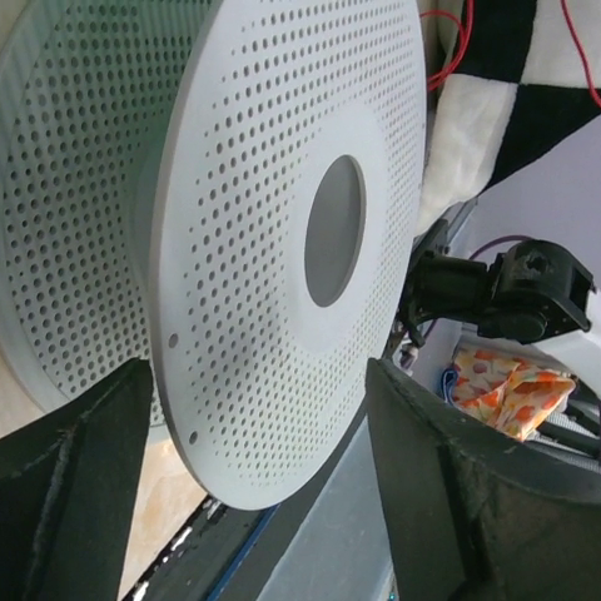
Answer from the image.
What is the depth gap between the gripper fingertips and the spool at (203, 137), along the approach direction only?
Approximately 18 mm.
Say whether the spool at (203, 137) is left of the gripper.
Yes.
